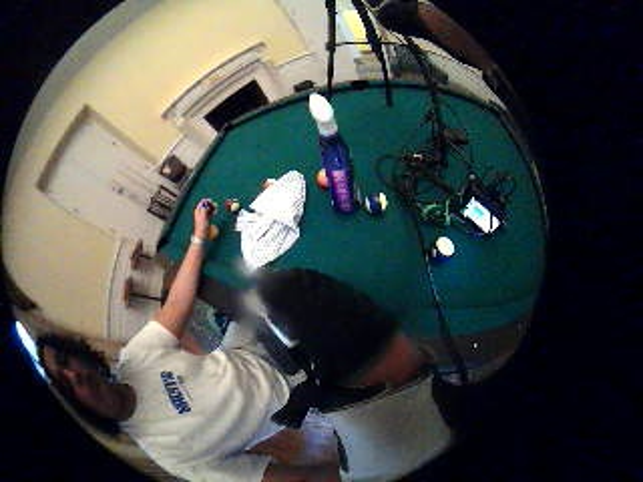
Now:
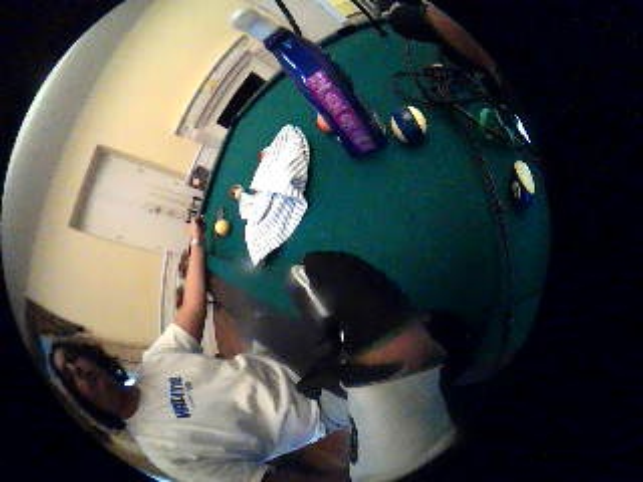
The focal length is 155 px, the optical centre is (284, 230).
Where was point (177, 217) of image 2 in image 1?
[138, 203]
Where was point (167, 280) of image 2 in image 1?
[118, 266]
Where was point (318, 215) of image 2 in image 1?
[305, 244]
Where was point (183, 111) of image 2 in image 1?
[177, 96]
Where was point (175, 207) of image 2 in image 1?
[139, 192]
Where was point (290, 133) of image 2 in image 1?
[295, 177]
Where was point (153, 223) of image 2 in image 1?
[113, 204]
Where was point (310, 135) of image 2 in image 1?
[308, 182]
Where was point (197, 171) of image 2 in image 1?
[170, 160]
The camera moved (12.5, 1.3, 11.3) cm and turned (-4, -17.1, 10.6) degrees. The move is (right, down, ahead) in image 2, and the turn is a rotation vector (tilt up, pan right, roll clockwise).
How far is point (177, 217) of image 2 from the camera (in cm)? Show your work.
Same point in image 1: (138, 203)
Lens distortion: too large to triangulate
Depth by eye ~ 252.5 cm
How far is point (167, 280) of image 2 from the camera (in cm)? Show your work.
Same point in image 1: (118, 266)
Lens distortion: too large to triangulate
Depth by eye ~ 207.0 cm
